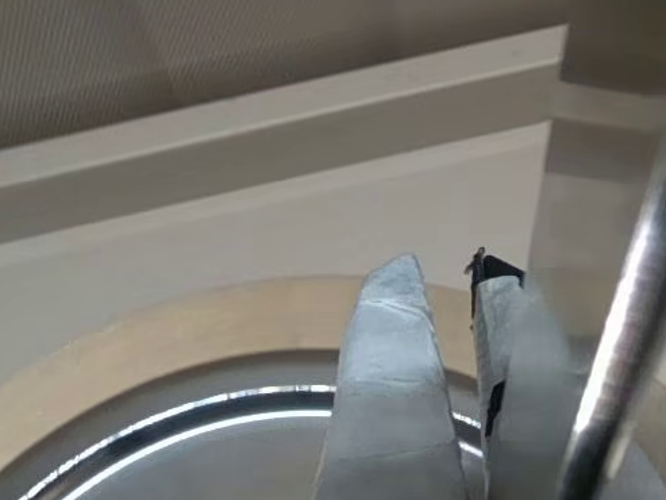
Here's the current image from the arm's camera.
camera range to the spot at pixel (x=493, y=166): 29.2 centimetres
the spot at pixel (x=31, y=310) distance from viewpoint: 28.8 centimetres
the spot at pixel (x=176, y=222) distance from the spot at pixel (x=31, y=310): 5.4 centimetres
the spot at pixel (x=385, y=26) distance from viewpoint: 27.9 centimetres
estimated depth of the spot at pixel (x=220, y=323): 26.5 centimetres
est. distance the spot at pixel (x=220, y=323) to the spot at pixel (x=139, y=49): 8.7 centimetres
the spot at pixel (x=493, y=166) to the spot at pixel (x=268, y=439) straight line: 11.8 centimetres
